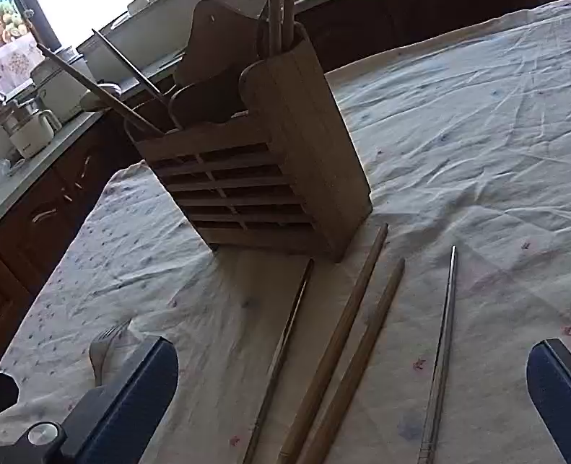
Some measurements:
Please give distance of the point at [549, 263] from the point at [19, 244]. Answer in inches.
50.6
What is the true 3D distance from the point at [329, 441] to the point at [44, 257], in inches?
48.7
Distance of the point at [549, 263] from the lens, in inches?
8.1
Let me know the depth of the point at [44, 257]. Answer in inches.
46.7
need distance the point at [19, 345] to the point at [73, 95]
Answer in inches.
63.4
